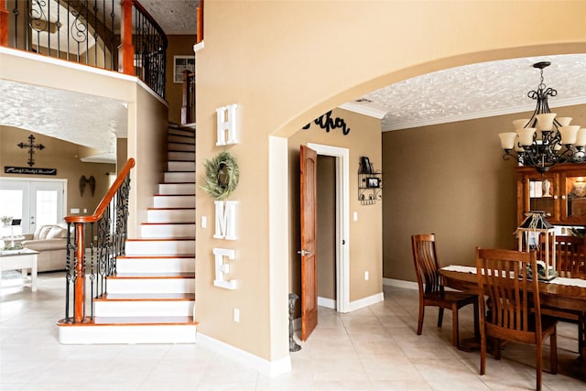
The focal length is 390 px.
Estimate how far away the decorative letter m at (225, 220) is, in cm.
350.8
